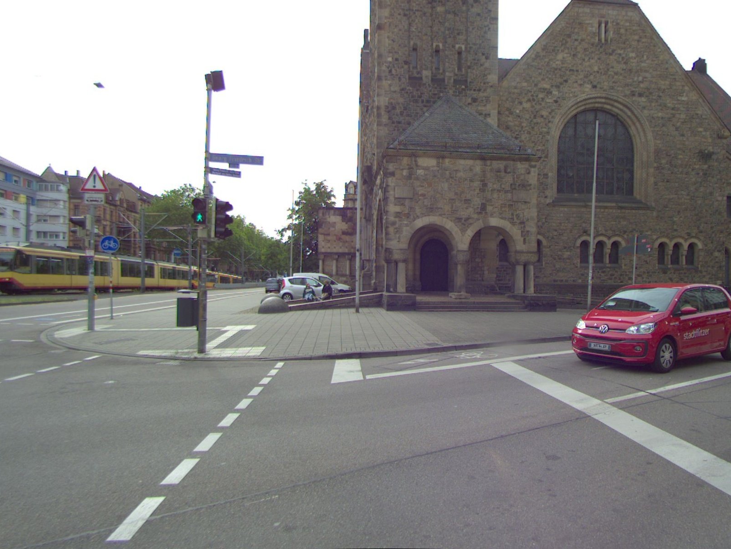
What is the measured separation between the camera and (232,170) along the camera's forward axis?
33.3 ft

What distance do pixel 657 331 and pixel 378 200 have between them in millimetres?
17611

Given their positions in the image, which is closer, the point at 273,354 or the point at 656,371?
the point at 656,371

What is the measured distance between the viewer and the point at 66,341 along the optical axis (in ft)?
37.0

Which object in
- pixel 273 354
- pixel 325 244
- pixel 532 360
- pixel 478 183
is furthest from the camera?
pixel 325 244

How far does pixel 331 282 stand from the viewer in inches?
1212

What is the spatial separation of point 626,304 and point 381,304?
35.9 ft

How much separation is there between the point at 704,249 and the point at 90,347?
33.7 meters

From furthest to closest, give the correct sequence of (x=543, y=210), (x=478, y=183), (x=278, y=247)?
(x=278, y=247), (x=543, y=210), (x=478, y=183)

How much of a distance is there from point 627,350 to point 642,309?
35.3 inches

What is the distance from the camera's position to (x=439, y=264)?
26404mm

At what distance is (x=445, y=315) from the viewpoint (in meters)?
15.9

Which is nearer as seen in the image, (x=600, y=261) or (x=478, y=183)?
(x=478, y=183)

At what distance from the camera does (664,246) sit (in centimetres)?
2821

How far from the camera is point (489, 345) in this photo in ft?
33.7

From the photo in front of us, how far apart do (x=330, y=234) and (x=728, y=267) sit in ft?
93.2

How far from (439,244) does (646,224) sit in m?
13.9

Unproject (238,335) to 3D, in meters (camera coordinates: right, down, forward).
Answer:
(-3.27, 1.52, 11.85)

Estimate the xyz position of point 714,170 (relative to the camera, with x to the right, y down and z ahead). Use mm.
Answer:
(22839, -6505, 28286)

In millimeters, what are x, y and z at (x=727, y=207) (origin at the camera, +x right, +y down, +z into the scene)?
(24906, -4468, 29719)

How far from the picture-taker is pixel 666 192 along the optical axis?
92.5 ft

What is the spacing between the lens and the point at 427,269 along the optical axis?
86.5 feet

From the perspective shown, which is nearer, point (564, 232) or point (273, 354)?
point (273, 354)
